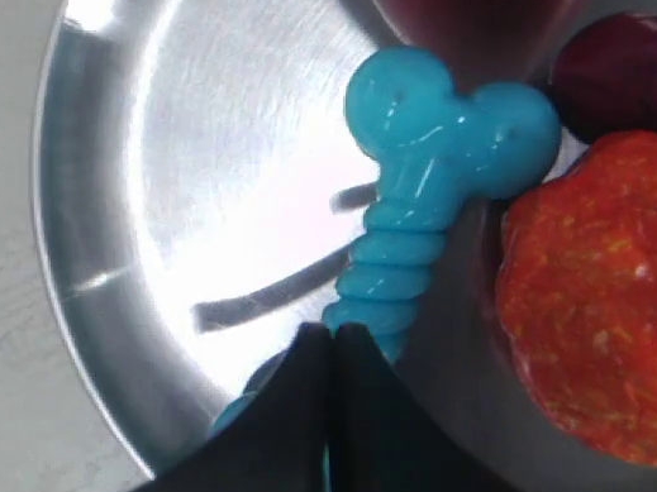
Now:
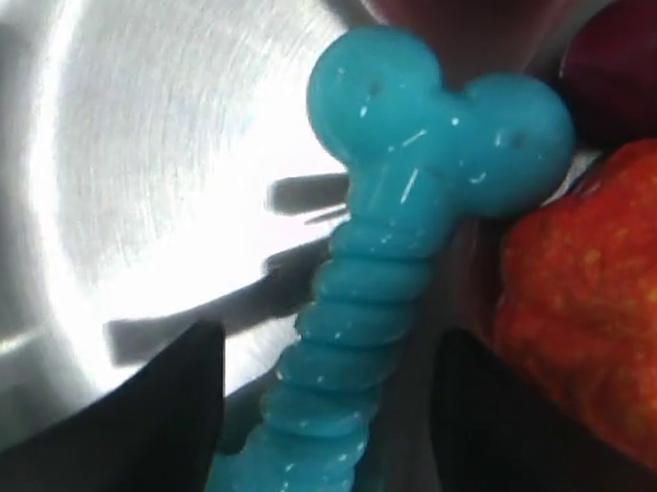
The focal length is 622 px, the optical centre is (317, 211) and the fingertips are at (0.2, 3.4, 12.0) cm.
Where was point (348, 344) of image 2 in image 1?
[378, 298]
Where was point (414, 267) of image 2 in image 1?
[432, 237]
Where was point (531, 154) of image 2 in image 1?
[525, 146]
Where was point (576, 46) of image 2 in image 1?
[561, 58]
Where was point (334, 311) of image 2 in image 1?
[367, 273]
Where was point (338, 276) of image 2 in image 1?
[370, 244]
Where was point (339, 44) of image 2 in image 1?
[371, 62]
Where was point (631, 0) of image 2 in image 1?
[605, 21]
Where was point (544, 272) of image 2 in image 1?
[534, 236]
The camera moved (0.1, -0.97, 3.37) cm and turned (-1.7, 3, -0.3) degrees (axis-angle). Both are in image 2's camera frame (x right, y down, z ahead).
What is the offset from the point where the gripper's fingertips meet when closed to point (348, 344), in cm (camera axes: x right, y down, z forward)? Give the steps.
Same point in image 1: (378, 298)
Lens distortion: small
Corrected for the turn = (378, 298) rotated by (1.7, -3, 0.3) degrees = (345, 279)
Disparity in y = 279 - 344 = -65 px
Pixels from centre = 279 - 211 = 68 px
Depth = (focal length * move down - pixels from centre * move ahead) / disparity = (622 * (-0.97) - 68 * 3.37) / (-65) = (-603.34 - 229.16) / (-65) = -832.5 / (-65) = 12.8 cm
Right of the camera = (x - centre x) * depth / focal length = (348 - 317) * 12.8 / 622 = 0.6 cm
Down from the camera = (y - centre y) * depth / focal length = (344 - 211) * 12.8 / 622 = 2.7 cm
From the fingertips = (right, down, depth) - fingertips = (0.6, 2.7, 12.8) - (0.2, 3.4, 12.0) = (0.4, -0.7, 0.8) cm
Is that point where the fingertips would close? maybe
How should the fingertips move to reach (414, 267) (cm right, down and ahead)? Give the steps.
Same point in image 1: (432, 237)
Lens distortion: small
Corrected for the turn = (432, 237) rotated by (1.7, -3, 0.3) degrees = (398, 219)
Disparity in y = 219 - 267 = -48 px
Pixels from centre = 219 - 211 = 8 px
Depth = (focal length * move down - pixels from centre * move ahead) / disparity = (622 * (-0.97) - 8 * 3.37) / (-48) = (-603.34 - 26.96) / (-48) = -630.3 / (-48) = 13.1 cm
Right of the camera = (x - centre x) * depth / focal length = (414 - 317) * 13.1 / 622 = 2.0 cm
Down from the camera = (y - centre y) * depth / focal length = (267 - 211) * 13.1 / 622 = 1.2 cm
From the fingertips = (right, down, depth) - fingertips = (2.0, 1.2, 13.1) - (0.2, 3.4, 12.0) = (1.8, -2.2, 1.1) cm
Is that point where the fingertips would close? no
